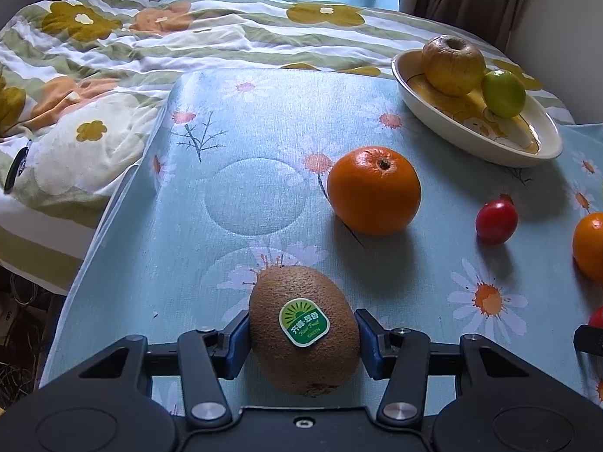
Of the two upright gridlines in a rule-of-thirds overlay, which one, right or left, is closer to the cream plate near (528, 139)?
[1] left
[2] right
[2]

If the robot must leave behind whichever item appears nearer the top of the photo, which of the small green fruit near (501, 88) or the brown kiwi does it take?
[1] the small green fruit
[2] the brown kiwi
[2]

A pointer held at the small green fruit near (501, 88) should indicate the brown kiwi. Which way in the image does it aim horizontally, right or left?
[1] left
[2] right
[1]

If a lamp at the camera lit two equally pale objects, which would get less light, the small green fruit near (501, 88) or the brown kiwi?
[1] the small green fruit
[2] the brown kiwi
[1]

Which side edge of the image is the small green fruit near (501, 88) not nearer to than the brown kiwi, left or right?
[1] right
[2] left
[2]

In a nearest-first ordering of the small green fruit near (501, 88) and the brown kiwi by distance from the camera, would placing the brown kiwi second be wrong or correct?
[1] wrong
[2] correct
[1]

